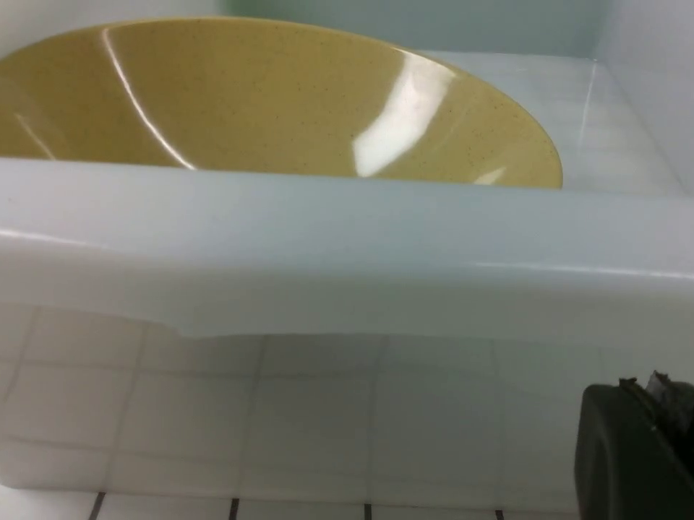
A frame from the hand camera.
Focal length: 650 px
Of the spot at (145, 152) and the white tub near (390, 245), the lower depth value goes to the white tub near (390, 245).
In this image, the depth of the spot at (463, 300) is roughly 118 mm.
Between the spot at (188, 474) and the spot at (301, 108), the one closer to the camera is the spot at (188, 474).
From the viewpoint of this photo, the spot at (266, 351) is 165 mm away.
